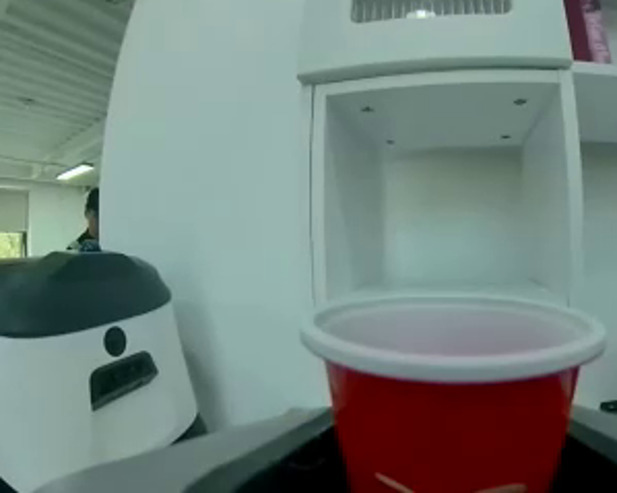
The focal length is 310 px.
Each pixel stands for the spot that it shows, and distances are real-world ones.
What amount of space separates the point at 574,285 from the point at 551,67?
23.0cm

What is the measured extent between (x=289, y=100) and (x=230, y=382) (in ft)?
2.438

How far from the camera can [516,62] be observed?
0.235 meters

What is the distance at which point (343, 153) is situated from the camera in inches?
15.01

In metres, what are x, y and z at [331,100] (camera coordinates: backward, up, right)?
(-0.342, 0.165, 0.018)

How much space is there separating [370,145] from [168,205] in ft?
2.299

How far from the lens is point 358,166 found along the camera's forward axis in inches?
16.76

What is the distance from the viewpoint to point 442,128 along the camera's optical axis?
39.4 cm

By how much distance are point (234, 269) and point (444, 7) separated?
2.354 feet

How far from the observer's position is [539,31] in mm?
217

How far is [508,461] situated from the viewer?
52mm

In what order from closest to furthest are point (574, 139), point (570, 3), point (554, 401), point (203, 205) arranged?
point (554, 401)
point (574, 139)
point (570, 3)
point (203, 205)

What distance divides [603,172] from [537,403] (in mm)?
613

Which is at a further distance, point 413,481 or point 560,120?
point 560,120

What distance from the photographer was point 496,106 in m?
0.301

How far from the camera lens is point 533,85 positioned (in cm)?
23.8

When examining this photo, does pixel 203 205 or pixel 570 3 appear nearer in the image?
pixel 570 3

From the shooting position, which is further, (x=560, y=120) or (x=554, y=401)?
(x=560, y=120)

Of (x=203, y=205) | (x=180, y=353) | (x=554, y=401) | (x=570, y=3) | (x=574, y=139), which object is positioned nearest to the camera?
(x=554, y=401)

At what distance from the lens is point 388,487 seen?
7.1 cm

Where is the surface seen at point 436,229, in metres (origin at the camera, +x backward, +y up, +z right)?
(-0.559, 0.033, 0.240)

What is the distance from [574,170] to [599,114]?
7.28 inches

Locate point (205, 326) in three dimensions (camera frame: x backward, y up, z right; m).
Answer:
(-0.892, -0.216, -0.290)
